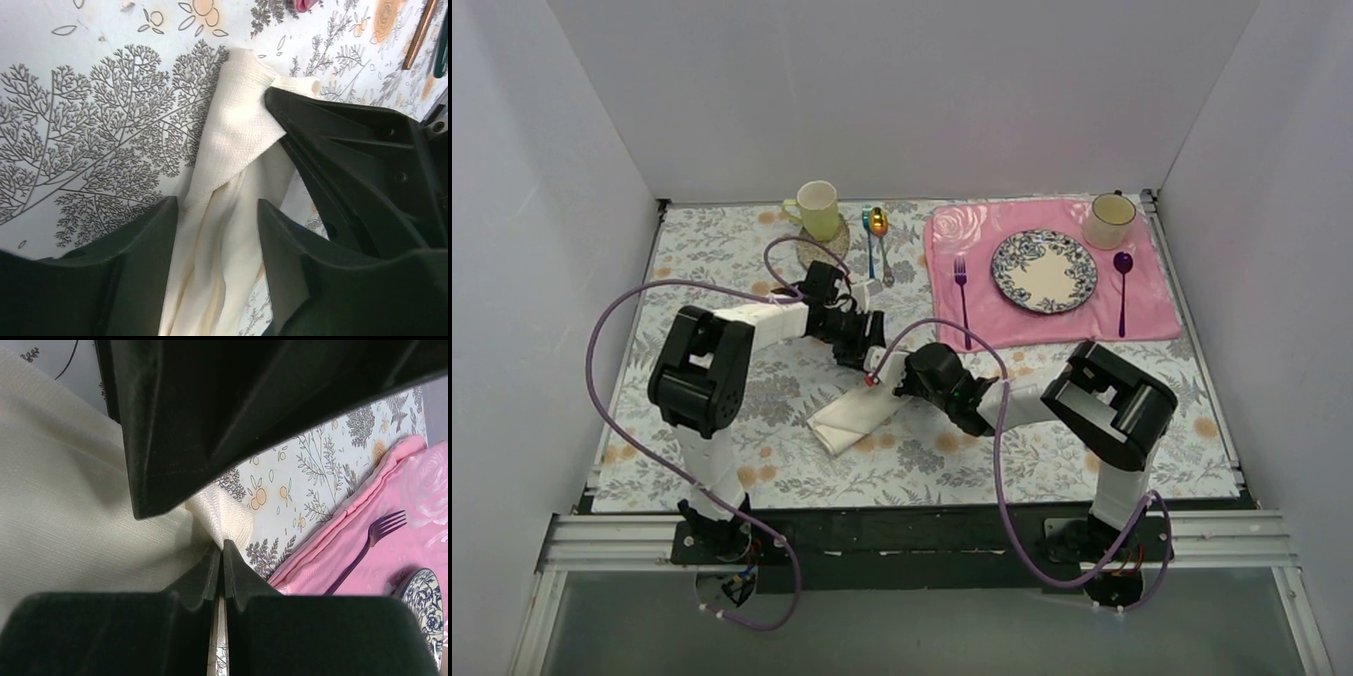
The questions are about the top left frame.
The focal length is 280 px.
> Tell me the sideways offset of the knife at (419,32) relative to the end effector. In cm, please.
right 21.1
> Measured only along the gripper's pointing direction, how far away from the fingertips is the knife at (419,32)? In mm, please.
213
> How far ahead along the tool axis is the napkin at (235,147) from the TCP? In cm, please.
1.6
